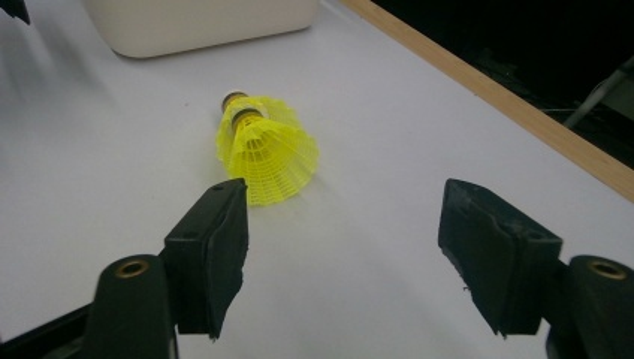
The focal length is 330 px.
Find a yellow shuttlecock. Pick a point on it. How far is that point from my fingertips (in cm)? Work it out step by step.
Where the fingertips would meet: at (342, 198), depth ≈ 11.2 cm
Yellow shuttlecock: at (266, 150), depth ≈ 25.3 cm
Forward = object depth - fingertip depth = 25.3 - 11.2 = 14.1 cm
Right of the fingertips ≈ -4.7 cm
Down from the fingertips ≈ -2.9 cm
Distance = sqrt(forward^2 + right^2 + down^2) = sqrt(14.1^2 + (-4.7)^2 + (-2.9)^2) = 15.1 cm
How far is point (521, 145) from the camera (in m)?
0.337
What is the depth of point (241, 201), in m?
0.091
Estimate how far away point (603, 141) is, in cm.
152.3
